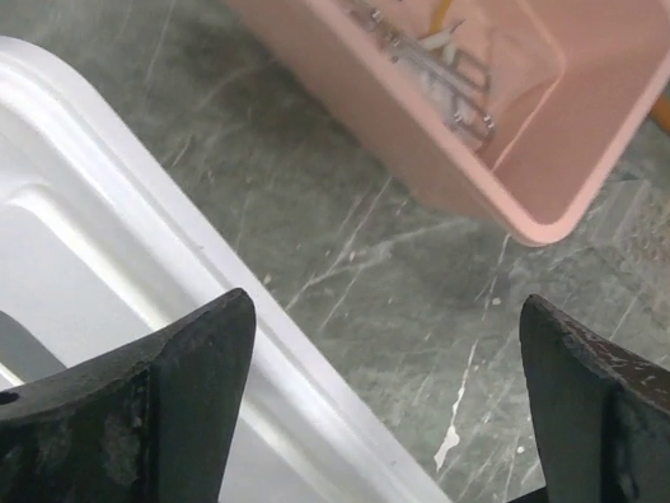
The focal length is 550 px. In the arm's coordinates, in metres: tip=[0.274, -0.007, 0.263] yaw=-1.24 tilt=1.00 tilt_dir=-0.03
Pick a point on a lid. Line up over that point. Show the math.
Lid: at (41, 236)
Where the gripper would land: (217, 260)
Error right in the picture ~ -0.084 m
Error up in the picture ~ 0.015 m
Picture right, in the arm's axes = (cos(yaw), sin(yaw)) = (cos(-1.24), sin(-1.24)) = (0.325, -0.946)
Picture up, in the arm's axes = (-sin(yaw), cos(yaw)) = (0.946, 0.325)
Move = error right * picture right + error up * picture up = -0.084 * (0.325, -0.946) + 0.015 * (0.946, 0.325) = (-0.013, 0.084) m
Target = tip + move = (0.274, -0.007) + (-0.013, 0.084) = (0.261, 0.077) m
Distance to move = sqrt((-0.013)**2 + 0.084**2) = 0.085 m
Lined up before the move (within 0.02 m)? 0.085 >= 0.02, so no
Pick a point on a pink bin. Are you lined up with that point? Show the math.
Pink bin: at (566, 7)
Where the gripper would land: (217, 260)
Error right in the picture ~ 0.237 m
Error up in the picture ~ 0.196 m
Picture right, in the arm's axes = (cos(yaw), sin(yaw)) = (cos(-1.24), sin(-1.24)) = (0.325, -0.946)
Picture up, in the arm's axes = (-sin(yaw), cos(yaw)) = (0.946, 0.325)
Move = error right * picture right + error up * picture up = 0.237 * (0.325, -0.946) + 0.196 * (0.946, 0.325) = (0.262, -0.161) m
Target = tip + move = (0.274, -0.007) + (0.262, -0.161) = (0.536, -0.168) m
Distance to move = sqrt(0.262**2 + (-0.161)**2) = 0.308 m
Lined up (within 0.02 m)? 0.308 >= 0.02, so no
